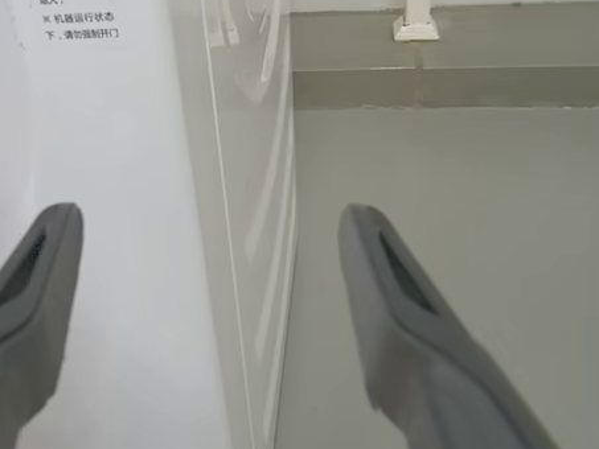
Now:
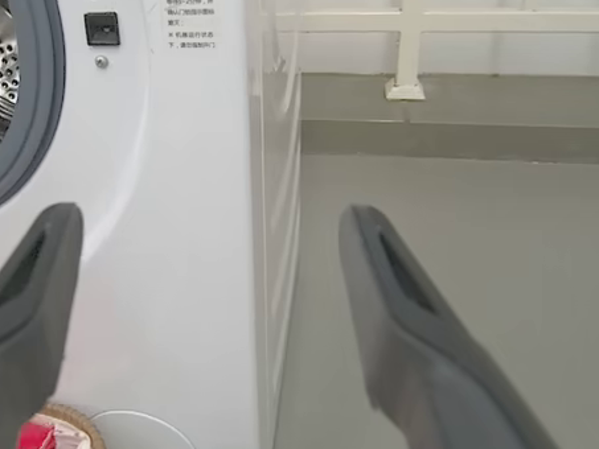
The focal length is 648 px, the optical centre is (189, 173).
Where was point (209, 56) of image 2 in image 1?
[112, 48]
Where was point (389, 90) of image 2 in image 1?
[398, 30]
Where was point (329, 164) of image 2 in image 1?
[335, 122]
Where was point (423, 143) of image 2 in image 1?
[438, 91]
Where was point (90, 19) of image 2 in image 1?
out of view
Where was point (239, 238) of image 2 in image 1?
[190, 302]
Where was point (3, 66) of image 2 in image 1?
out of view
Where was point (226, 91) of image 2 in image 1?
[146, 102]
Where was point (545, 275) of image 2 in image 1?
[587, 250]
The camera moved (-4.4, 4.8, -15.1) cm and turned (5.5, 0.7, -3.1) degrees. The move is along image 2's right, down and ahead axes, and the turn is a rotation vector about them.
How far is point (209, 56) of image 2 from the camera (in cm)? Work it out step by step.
Match in image 1: (112, 48)
Lens distortion: small
Corrected for the turn = (112, 48) rotated by (-5.5, -0.7, 3.1) degrees = (110, 107)
Shift in x = 110 - 209 = -99 px
Pixels from centre = 110 - 189 = -79 px
Depth = (focal length * move right - pixels from centre * move ahead) / shift = (648 * (-4.4) - (-79) * (-15.1)) / (-99) = (-2851.2 - 1192.9) / (-99) = -4044.1 / (-99) = 40.8 cm
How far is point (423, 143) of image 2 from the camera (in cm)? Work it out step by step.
Match in image 1: (438, 91)
Lens distortion: small
Corrected for the turn = (438, 91) rotated by (-5.5, -0.7, 3.1) degrees = (430, 167)
Shift in y = 167 - 143 = 24 px
Pixels from centre = 167 - 173 = -6 px
Depth = (focal length * move down - pixels from centre * move ahead) / shift = (648 * 4.8 - (-6) * (-15.1)) / 24 = (3110.4 - 90.6) / 24 = 3019.8 / 24 = 125.8 cm
